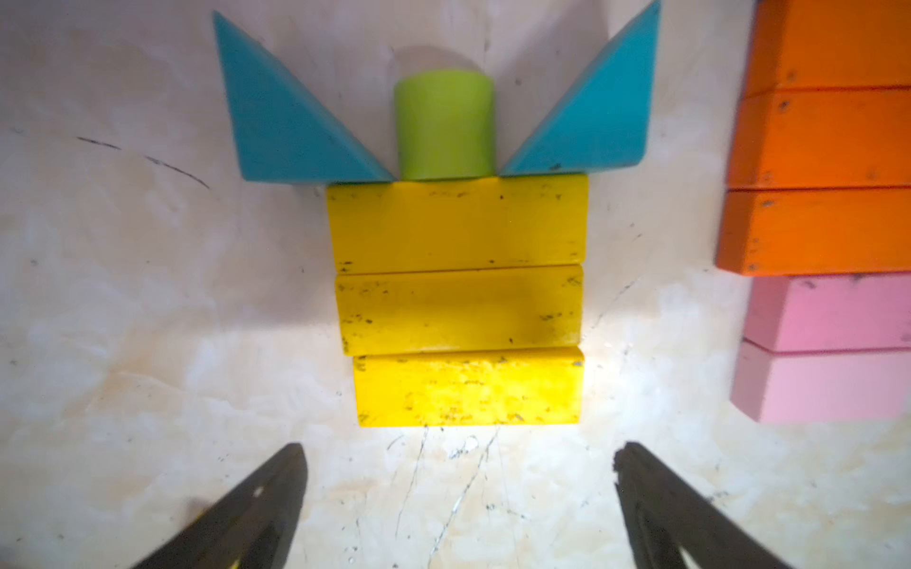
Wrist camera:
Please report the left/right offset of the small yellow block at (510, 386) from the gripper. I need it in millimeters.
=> 20 to the right
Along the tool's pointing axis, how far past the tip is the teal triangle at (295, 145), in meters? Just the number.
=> 0.036
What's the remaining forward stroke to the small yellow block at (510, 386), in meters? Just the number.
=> 0.034
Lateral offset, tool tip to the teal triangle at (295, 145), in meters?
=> 0.047 to the left
